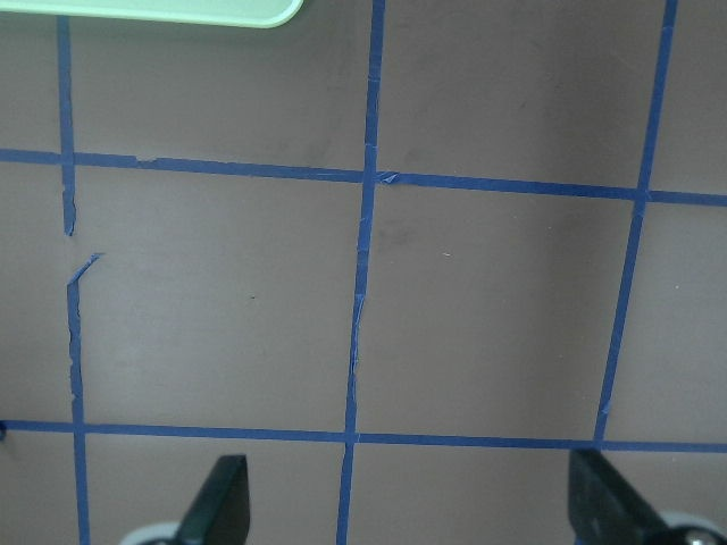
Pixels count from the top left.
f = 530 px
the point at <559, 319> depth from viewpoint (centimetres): 47.2
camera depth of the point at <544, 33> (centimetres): 42.0
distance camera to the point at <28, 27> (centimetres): 39.9
